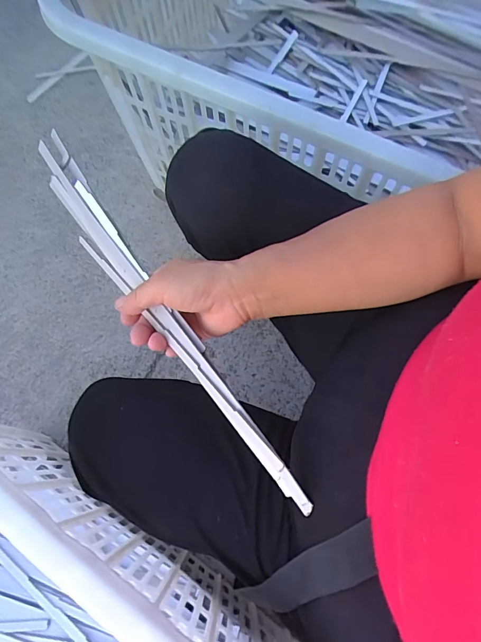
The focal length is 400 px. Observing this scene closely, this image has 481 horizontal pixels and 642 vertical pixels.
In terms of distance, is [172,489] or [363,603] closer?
[363,603]

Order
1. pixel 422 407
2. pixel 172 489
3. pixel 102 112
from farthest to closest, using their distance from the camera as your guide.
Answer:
1. pixel 102 112
2. pixel 172 489
3. pixel 422 407

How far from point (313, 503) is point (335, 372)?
0.338 ft

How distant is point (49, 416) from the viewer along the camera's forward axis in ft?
2.395

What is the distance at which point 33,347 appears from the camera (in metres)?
0.762

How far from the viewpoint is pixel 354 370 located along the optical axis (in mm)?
314

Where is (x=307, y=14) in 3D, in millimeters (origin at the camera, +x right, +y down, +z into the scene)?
(110, -504, 653)

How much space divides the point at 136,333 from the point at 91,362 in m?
0.457

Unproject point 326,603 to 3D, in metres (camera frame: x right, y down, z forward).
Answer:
(0.065, 0.212, 0.299)

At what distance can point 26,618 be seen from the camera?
48.2 centimetres

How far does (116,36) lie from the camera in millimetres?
445

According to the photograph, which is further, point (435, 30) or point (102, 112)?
point (102, 112)

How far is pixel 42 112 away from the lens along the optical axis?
2.932 feet

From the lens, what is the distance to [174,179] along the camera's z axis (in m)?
0.380

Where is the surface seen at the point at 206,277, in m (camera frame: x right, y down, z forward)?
(-0.027, -0.035, 0.319)

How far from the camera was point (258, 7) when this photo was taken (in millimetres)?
662

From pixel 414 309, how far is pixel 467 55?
0.604m

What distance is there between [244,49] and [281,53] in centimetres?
6.3

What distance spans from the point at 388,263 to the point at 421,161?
493mm

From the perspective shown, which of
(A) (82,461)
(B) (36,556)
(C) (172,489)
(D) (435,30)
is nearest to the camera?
(B) (36,556)

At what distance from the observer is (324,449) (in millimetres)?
307

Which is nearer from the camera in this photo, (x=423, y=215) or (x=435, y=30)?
(x=423, y=215)

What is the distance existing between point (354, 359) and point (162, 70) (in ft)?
1.263
